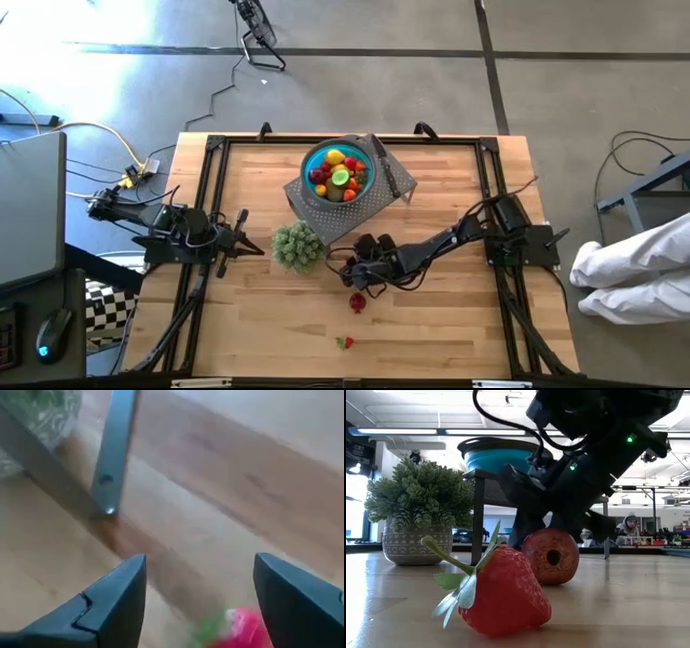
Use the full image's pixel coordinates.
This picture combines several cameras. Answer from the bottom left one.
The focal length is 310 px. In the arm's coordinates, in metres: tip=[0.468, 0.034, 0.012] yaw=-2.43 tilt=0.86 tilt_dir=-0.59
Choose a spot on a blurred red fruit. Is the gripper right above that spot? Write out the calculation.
Blurred red fruit: pixel (240, 647)
Where the gripper would land: (215, 576)
Error right in the image ≈ 0.009 m
Error up in the image ≈ -0.026 m
Image right, in the arm's axes = (cos(yaw), sin(yaw)) = (cos(-2.43), sin(-2.43)) = (-0.757, -0.653)
Image up, in the arm's axes = (-sin(yaw), cos(yaw)) = (0.653, -0.757)
Move = error right × image right + error up × image up = 0.009 × (-0.757, -0.653) + (-0.026) × (0.653, -0.757) = (-0.024, 0.014) m
Goal = tip + move = (0.468, 0.034) + (-0.024, 0.014) = (0.444, 0.048) m
Length of the move = √((-0.024)² + 0.014²) = 0.028 m
Lined up (within 0.02 m)? 0.028 ≥ 0.02, so no
